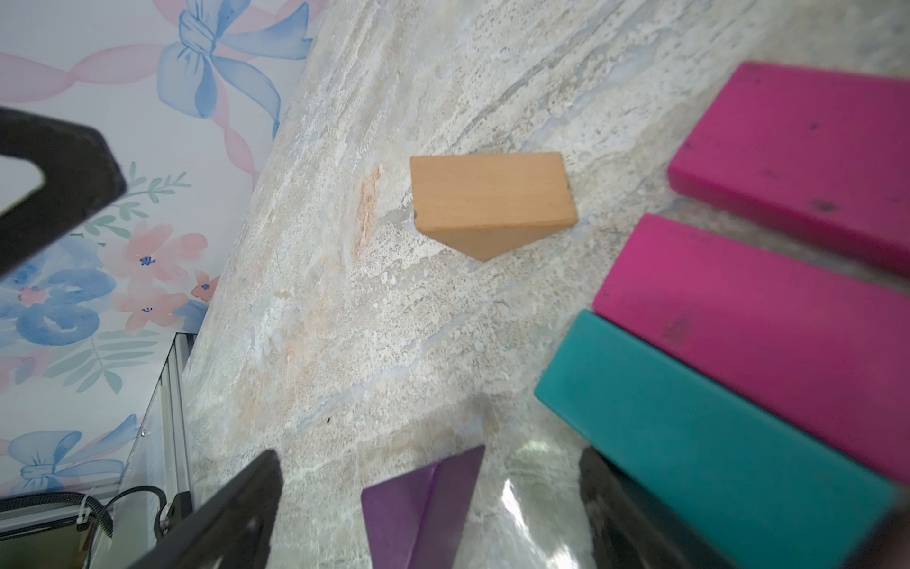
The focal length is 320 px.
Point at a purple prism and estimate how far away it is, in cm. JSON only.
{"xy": [415, 506], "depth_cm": 10.2}
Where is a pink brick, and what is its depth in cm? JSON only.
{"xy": [791, 333], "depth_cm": 6.7}
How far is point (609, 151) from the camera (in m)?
0.111
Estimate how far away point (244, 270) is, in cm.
31.7
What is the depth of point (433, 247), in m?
0.158
